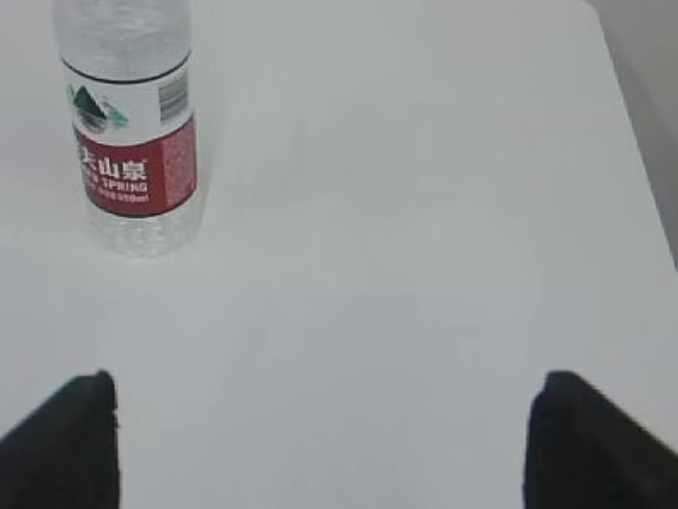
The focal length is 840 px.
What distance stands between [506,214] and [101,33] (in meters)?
0.272

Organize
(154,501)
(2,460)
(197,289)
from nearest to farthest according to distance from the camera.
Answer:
(2,460), (154,501), (197,289)

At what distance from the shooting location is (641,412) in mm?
435

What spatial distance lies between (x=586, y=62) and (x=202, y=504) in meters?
0.454

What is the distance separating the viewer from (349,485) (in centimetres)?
39.3

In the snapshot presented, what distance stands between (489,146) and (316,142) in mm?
118

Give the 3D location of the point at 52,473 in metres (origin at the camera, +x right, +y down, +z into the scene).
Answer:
(-0.031, 0.024, 0.092)

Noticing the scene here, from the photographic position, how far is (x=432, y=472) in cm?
40.1

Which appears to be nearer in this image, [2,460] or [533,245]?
[2,460]

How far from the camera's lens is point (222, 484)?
389 millimetres

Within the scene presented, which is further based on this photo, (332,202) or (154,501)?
(332,202)

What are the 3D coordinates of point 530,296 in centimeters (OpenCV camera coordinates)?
(10.9, 2.4, 48.3)

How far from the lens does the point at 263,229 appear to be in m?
0.502

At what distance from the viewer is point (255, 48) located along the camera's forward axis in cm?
62.6

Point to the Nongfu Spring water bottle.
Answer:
[125, 70]

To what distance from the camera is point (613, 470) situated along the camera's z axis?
91 mm

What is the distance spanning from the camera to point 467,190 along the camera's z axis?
540 mm

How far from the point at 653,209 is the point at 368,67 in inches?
8.91
